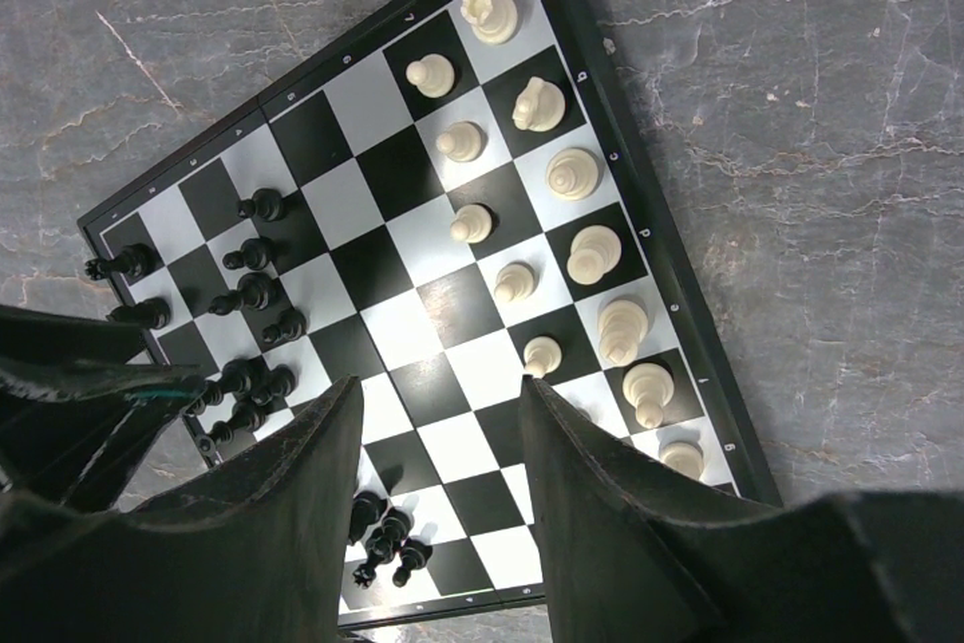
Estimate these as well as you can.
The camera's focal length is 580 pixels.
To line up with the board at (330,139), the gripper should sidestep left.
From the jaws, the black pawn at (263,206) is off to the left as seen in the photo.
